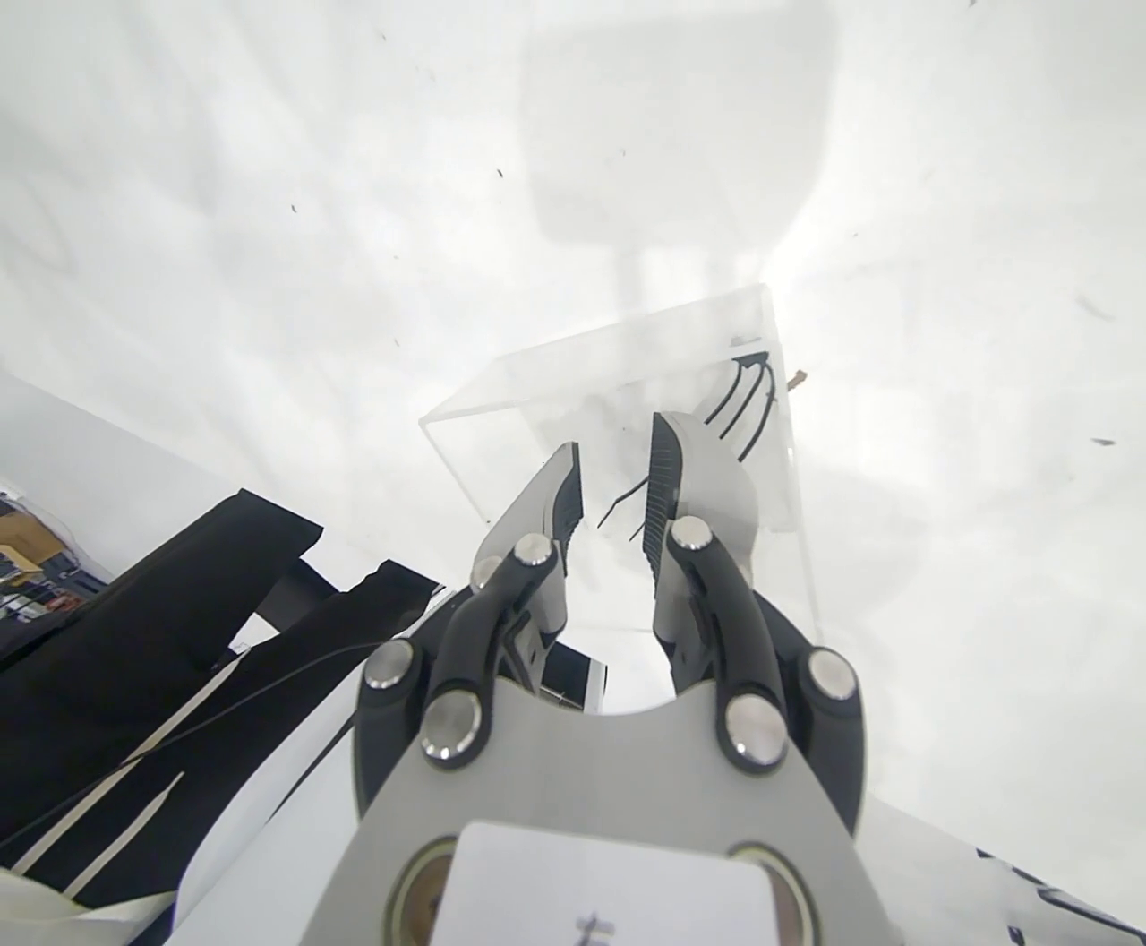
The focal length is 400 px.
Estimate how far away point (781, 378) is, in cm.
11.3
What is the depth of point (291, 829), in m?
0.211
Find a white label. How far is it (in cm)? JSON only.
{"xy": [611, 896], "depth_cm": 4.4}
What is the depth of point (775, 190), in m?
0.091
